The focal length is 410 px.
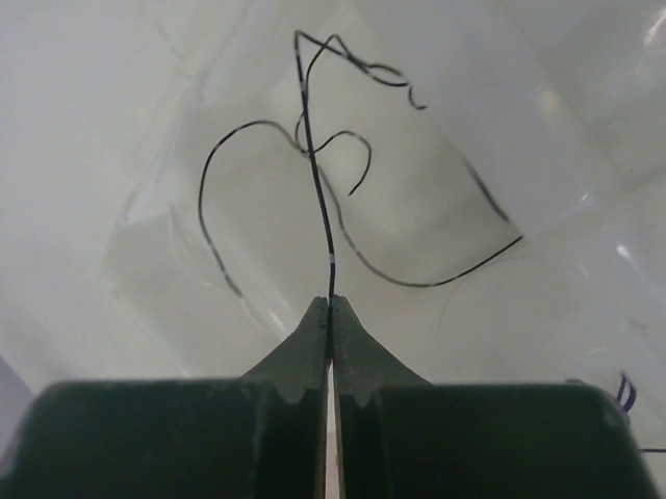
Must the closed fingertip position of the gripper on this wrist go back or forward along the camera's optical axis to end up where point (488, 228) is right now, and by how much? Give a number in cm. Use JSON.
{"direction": "forward", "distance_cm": 5.0}

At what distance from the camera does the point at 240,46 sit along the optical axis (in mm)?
224

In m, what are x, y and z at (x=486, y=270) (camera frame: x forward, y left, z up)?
(0.210, -0.079, -0.008)

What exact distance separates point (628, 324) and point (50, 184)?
1.533 ft

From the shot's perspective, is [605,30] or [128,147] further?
[128,147]

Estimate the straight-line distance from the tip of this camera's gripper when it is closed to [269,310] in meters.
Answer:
0.167

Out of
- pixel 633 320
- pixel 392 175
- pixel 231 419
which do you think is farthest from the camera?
pixel 392 175

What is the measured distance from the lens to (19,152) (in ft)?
1.303

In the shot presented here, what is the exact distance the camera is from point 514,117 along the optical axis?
0.346 ft

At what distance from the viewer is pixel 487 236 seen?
202mm

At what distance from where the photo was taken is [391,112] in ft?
0.651

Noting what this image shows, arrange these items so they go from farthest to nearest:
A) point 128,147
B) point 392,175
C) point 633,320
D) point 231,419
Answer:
point 128,147, point 392,175, point 633,320, point 231,419

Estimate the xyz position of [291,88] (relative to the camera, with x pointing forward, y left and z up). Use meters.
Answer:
(0.218, 0.023, 0.090)

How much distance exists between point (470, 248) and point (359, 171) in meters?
0.072

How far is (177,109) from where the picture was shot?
0.882 ft

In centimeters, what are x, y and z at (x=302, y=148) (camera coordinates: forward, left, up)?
(23.1, 1.8, 6.1)

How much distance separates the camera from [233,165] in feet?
0.857

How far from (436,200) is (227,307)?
17.0cm

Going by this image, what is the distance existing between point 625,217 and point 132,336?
1.511ft

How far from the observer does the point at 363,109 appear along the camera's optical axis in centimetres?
20.4

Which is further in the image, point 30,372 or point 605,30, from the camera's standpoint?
point 30,372

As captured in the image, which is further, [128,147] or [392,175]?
[128,147]

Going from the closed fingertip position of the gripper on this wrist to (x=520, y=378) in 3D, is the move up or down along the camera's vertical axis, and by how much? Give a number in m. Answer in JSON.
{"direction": "down", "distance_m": 0.053}

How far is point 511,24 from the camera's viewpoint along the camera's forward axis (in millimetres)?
159

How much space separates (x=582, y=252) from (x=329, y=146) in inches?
5.69

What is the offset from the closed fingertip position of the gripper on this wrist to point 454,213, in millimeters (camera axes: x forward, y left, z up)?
(56, -62, 39)

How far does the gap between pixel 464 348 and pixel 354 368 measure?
0.175m
